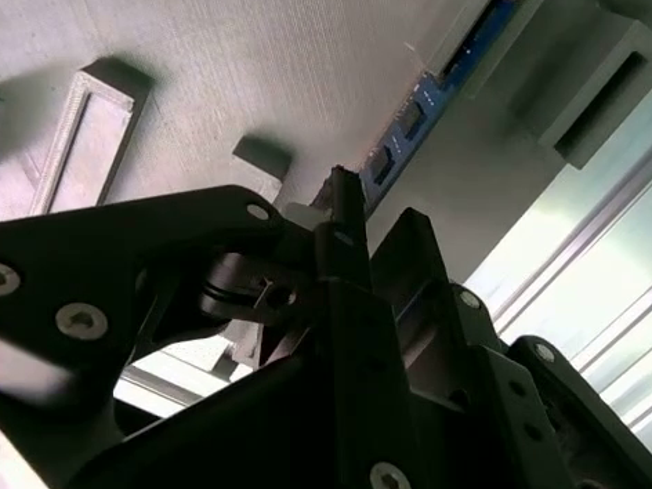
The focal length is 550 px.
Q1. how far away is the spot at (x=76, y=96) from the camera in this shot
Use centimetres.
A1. 15.3 cm

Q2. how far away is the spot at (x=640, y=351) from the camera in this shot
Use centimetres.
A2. 20.7 cm

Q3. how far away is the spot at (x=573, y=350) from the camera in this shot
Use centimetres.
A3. 20.8 cm

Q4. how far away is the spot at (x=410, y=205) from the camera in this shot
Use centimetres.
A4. 17.6 cm

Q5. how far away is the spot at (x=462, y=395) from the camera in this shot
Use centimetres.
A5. 9.9 cm

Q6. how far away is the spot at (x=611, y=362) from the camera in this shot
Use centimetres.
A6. 21.0 cm

